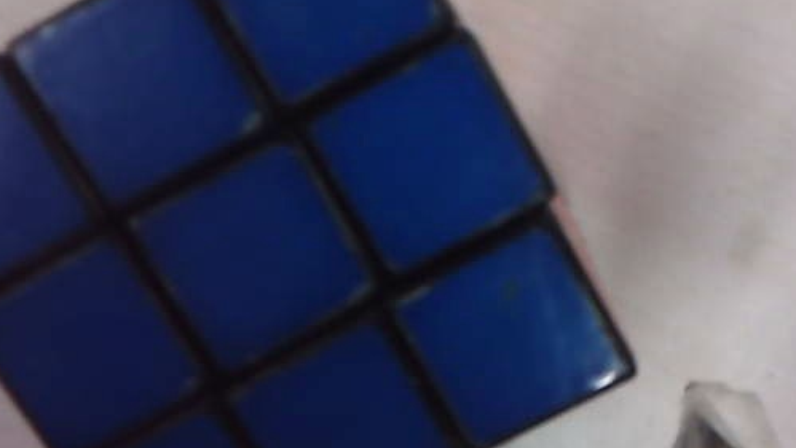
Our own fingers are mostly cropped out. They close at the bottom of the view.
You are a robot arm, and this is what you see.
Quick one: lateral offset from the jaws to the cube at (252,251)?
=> Approximately 1.1 cm left.
